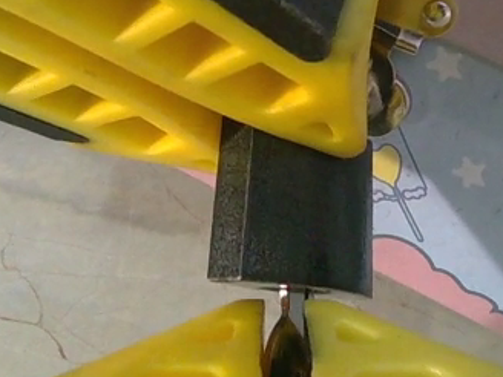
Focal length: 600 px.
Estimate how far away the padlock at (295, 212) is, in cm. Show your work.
True span ~ 2.0 cm
Edges: (288, 286), (303, 147)
Span in pixels = sqrt((303 - 288)**2 + (286 - 147)**2) = 140 px
Depth = focal length * true span / span in pixels = 600 * 2.0 / 140 = 8.6 cm
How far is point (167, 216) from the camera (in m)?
0.176
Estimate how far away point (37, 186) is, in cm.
17.7
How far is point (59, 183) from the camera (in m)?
0.179
